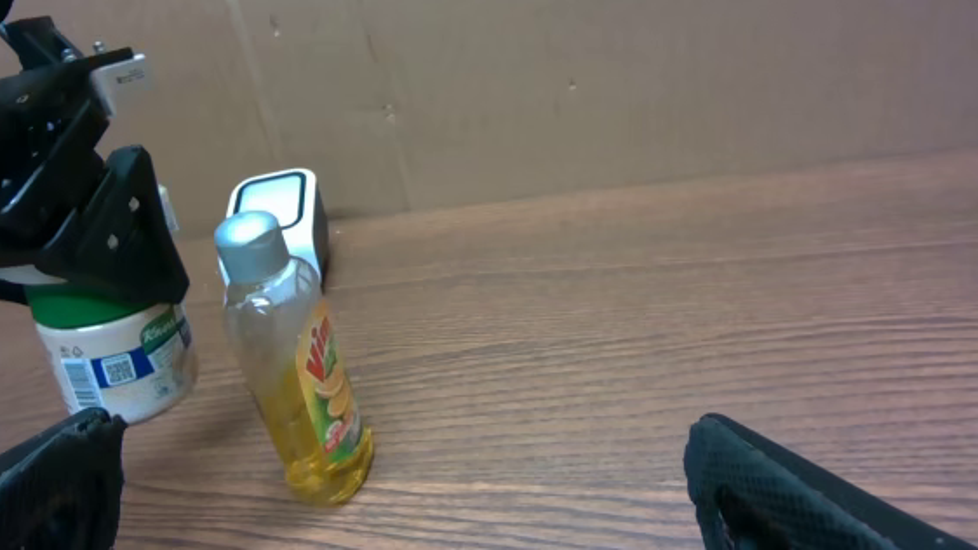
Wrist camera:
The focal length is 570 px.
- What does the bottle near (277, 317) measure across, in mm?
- Just about 46 mm.
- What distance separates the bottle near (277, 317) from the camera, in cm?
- Depth: 26.3 cm.
